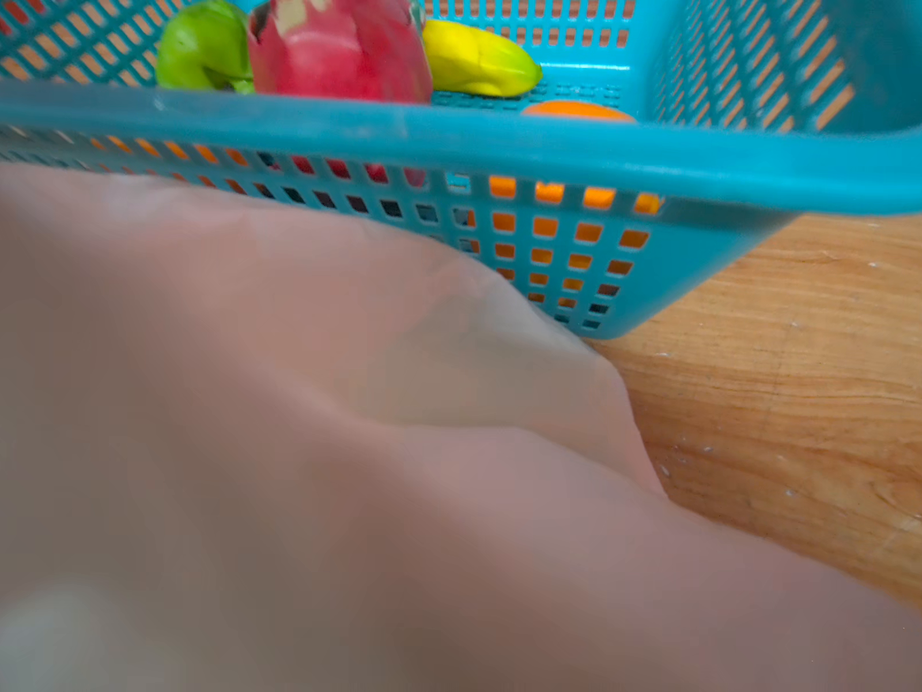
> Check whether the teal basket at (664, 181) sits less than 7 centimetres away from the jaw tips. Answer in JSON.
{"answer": false}
